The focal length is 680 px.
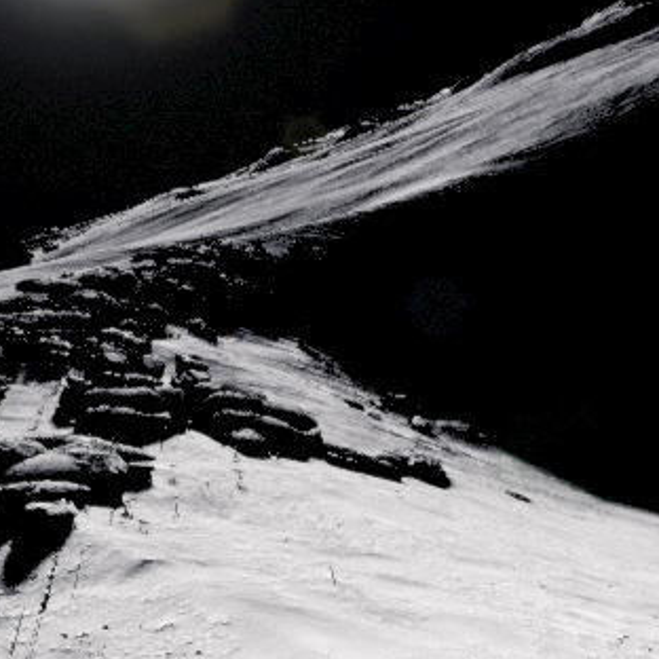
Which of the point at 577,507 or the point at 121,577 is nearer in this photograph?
the point at 121,577

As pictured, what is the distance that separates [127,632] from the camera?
5.83m

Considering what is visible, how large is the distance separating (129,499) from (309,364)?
17213 mm

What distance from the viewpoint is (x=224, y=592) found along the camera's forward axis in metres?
6.45

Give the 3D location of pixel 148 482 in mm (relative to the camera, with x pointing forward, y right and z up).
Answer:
(10376, -2546, -2079)

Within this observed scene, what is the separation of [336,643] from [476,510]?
32.8ft

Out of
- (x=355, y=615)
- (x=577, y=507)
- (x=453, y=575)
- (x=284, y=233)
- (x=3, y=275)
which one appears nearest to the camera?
(x=355, y=615)

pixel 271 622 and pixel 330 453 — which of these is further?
pixel 330 453

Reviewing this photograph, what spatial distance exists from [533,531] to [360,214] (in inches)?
1594

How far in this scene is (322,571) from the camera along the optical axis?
7.97 metres

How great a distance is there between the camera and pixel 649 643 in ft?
26.4

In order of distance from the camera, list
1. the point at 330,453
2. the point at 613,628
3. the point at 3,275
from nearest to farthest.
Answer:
the point at 613,628 < the point at 330,453 < the point at 3,275

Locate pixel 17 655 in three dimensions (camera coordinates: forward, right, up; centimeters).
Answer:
(561, -226, -232)

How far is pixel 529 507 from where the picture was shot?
57.6 feet

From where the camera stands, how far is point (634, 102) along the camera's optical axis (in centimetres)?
6996

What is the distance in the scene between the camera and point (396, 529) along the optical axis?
11007 millimetres

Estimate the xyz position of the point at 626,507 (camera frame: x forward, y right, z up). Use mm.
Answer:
(21388, 9076, -5220)

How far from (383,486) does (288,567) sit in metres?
6.76

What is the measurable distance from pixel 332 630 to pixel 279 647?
25.0 inches

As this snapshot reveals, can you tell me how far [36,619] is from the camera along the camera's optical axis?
6.07 m

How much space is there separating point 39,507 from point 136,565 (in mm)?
1486

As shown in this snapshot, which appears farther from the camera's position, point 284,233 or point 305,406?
point 284,233

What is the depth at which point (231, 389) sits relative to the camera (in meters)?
16.7
